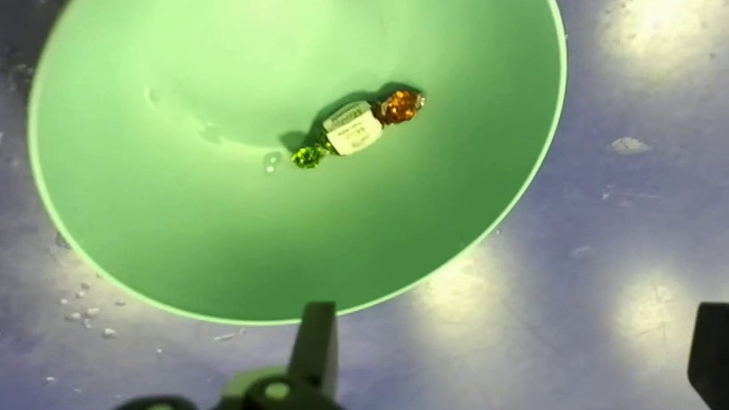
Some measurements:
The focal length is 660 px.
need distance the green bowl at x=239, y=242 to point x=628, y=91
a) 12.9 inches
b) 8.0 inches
b
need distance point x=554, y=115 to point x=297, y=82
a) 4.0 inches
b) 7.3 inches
a
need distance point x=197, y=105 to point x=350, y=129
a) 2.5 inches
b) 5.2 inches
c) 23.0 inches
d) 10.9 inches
a
